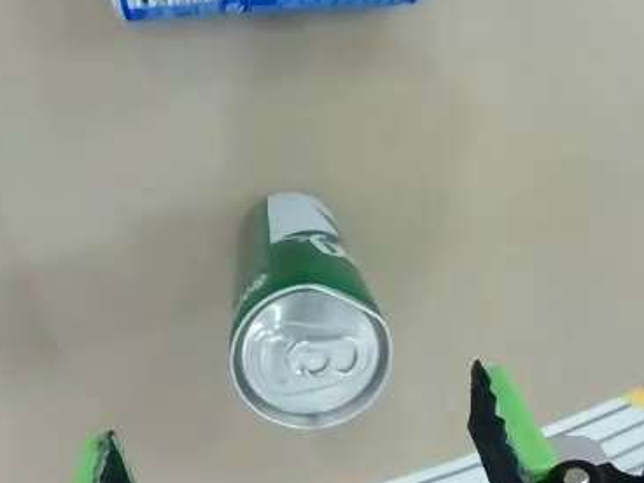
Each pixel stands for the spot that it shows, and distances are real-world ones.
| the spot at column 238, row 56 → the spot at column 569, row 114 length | 17.8 cm |
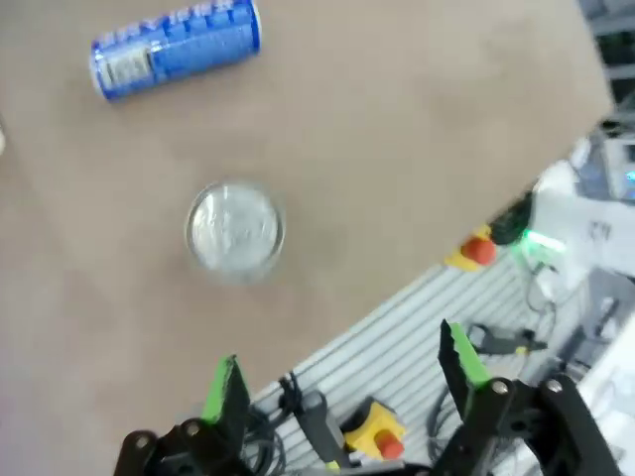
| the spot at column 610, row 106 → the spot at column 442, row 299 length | 49.6 cm |
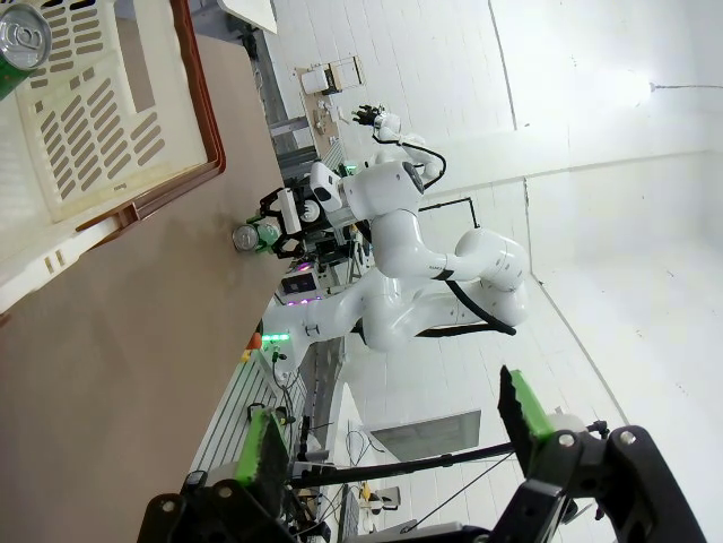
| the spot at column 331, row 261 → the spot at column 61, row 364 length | 241.6 cm |
